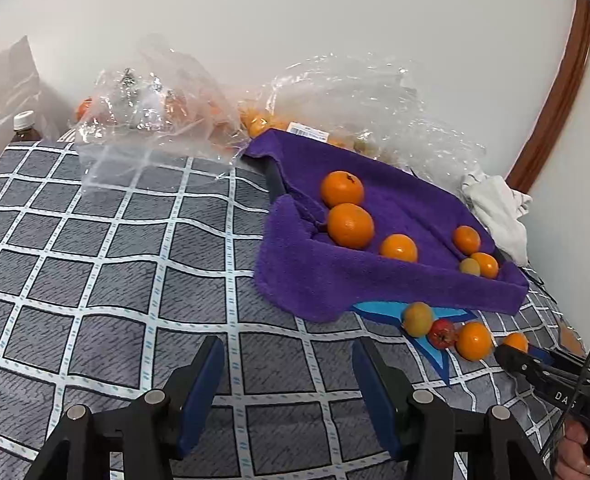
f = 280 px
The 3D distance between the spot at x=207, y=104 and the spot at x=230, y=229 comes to 17.9 centimetres.
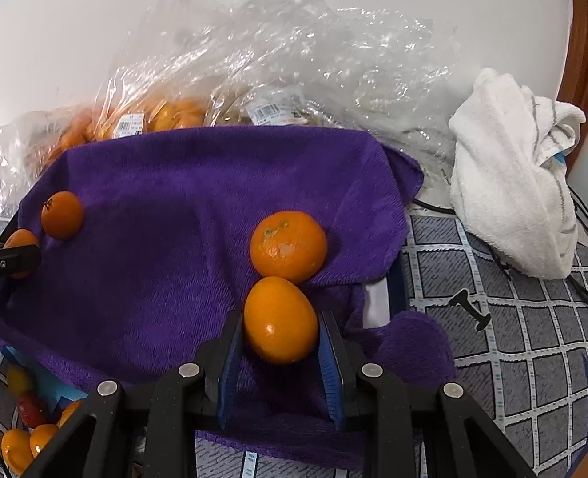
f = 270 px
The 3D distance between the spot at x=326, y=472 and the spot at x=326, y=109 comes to 27.1 centimetres.
